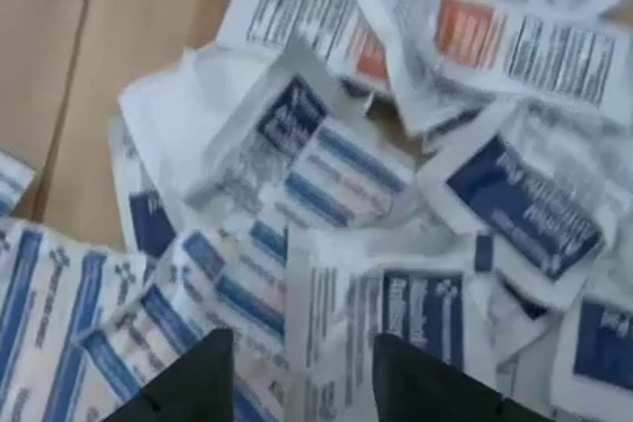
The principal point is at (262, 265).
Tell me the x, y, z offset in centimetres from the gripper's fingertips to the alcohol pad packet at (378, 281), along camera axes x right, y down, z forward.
2.0, -1.5, 2.2
